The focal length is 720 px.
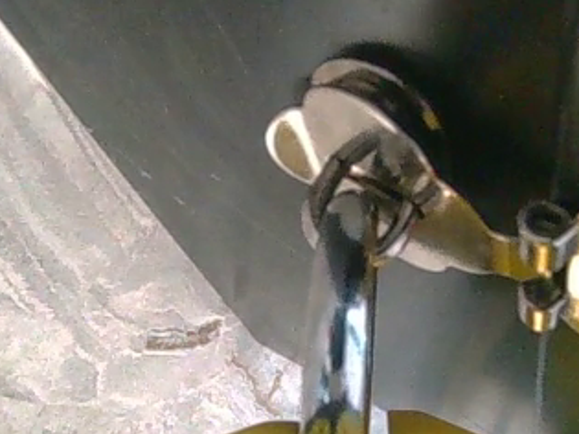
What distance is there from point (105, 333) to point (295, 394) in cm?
9.3

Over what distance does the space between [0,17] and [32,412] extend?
6.6 centimetres

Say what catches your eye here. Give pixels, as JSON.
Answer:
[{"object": "hasp", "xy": [515, 239]}]

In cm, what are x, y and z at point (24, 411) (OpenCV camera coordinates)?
(-4.3, 3.1, 12.0)

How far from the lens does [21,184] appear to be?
0.102 m

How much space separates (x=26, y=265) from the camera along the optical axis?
0.108 meters

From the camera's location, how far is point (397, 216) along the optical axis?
0.071 m

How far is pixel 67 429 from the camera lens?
13.0 cm

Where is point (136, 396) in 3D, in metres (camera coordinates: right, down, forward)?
(-0.030, 0.035, 0.145)

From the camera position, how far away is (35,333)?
0.377 ft

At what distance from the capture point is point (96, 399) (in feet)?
0.441

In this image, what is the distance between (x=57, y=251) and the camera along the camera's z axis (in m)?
0.112

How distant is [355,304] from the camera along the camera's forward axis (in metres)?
0.066
